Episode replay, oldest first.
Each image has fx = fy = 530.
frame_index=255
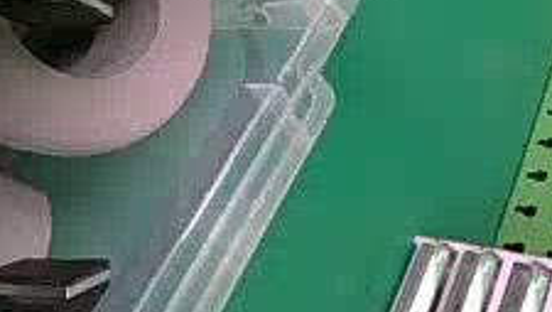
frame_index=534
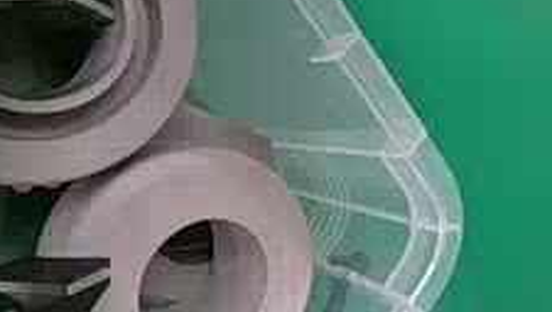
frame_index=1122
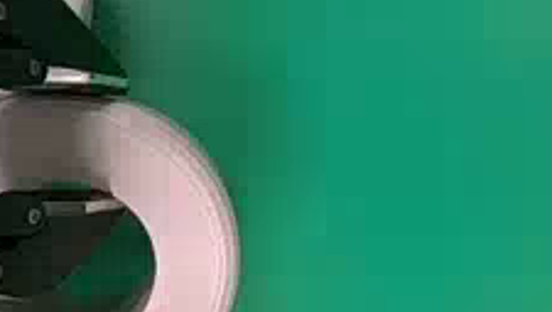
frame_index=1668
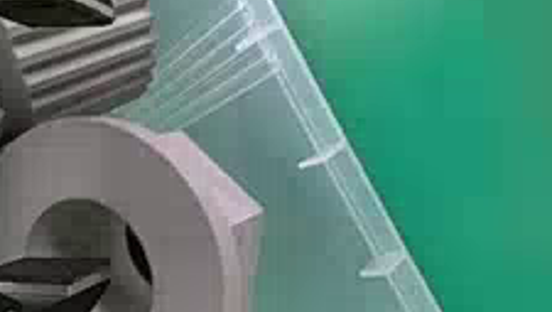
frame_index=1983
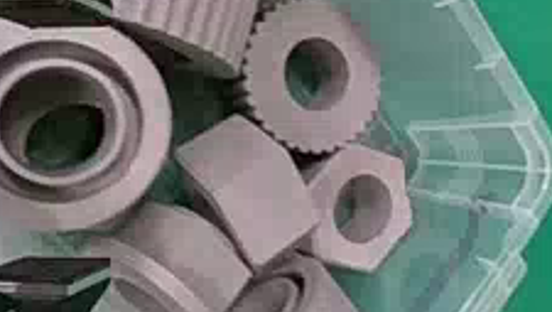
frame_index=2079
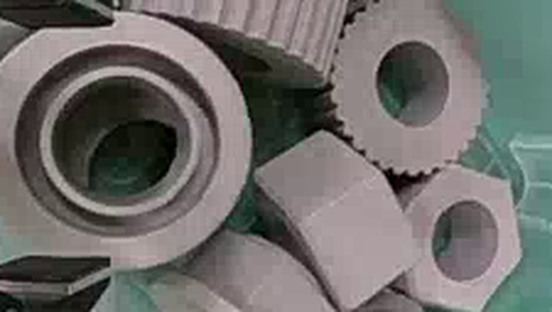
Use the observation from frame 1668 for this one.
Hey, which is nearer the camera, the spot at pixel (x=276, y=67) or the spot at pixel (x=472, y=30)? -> The spot at pixel (x=276, y=67)
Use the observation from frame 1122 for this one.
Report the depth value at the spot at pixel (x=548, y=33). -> ~307 mm
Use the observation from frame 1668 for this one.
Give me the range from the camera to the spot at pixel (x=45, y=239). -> ~177 mm
